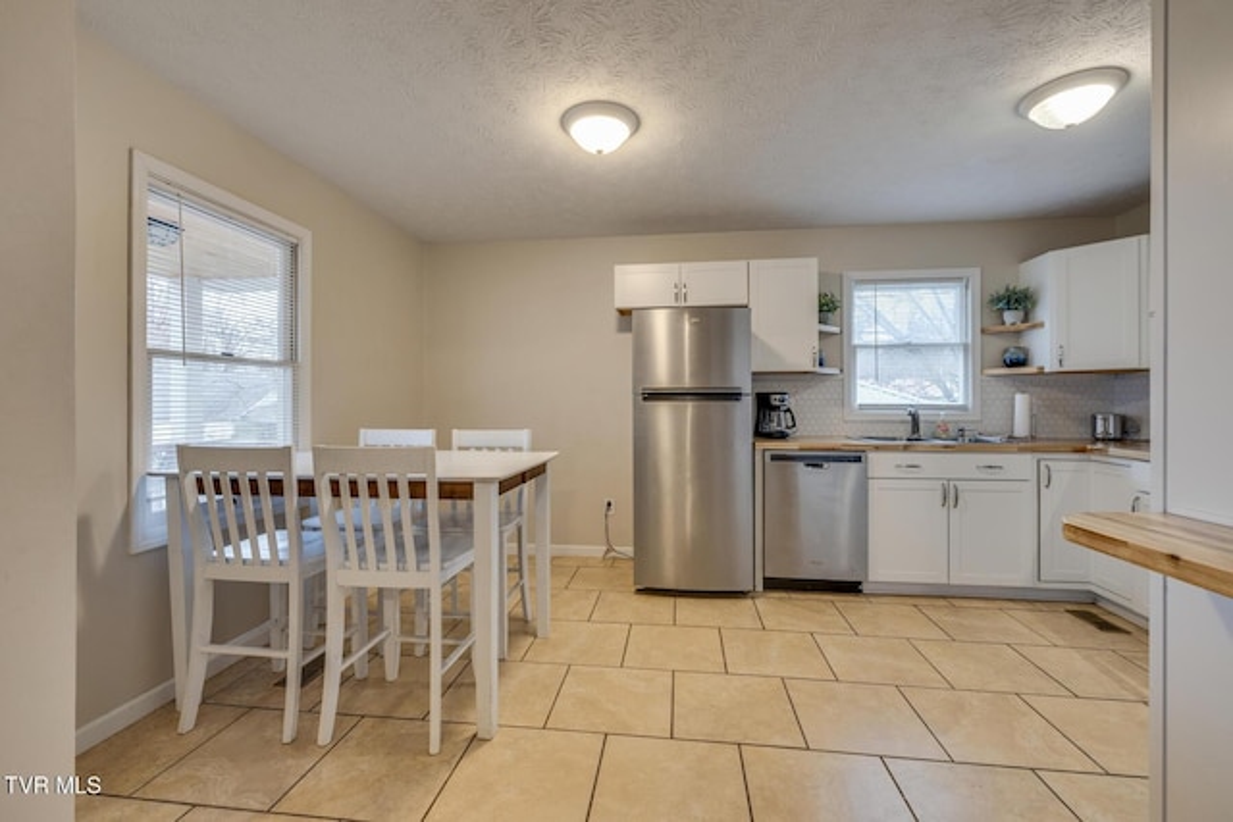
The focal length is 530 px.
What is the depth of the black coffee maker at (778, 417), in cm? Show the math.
Edge pixels: (775, 391), (775, 438)
True size ~ 33.5 cm
Size in pixels = 438 - 391 = 47 px
Depth = focal length * true size / size in pixels = 530 * 33.5 / 47 = 377.8 cm
